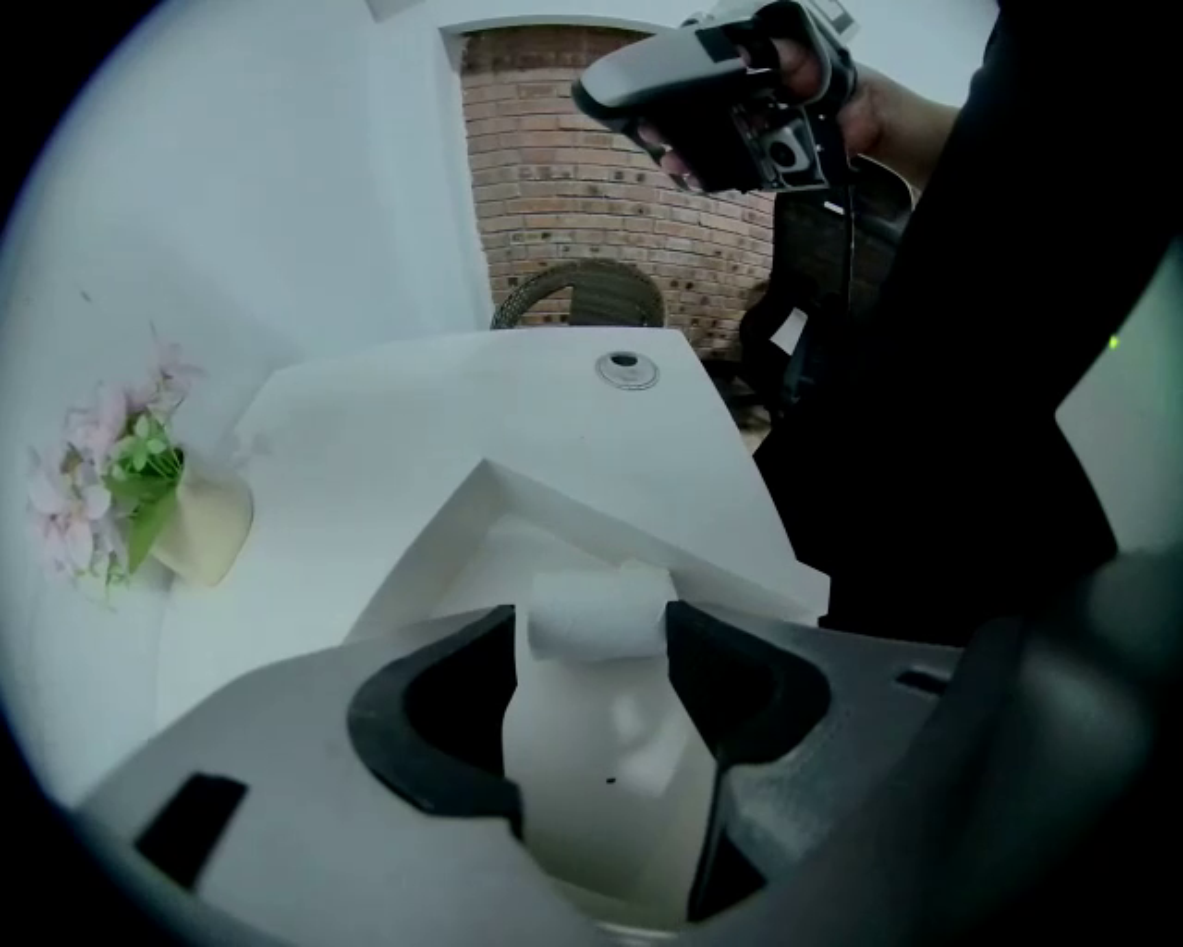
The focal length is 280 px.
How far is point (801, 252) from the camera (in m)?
0.642
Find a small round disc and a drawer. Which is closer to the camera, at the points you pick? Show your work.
Small round disc: pixel (631, 372), depth ≈ 27.9 cm
Drawer: pixel (555, 498), depth ≈ 12.8 cm
Depths: 12.8 < 27.9
Closer: drawer
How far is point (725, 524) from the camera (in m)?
0.189
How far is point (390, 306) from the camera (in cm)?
59.9
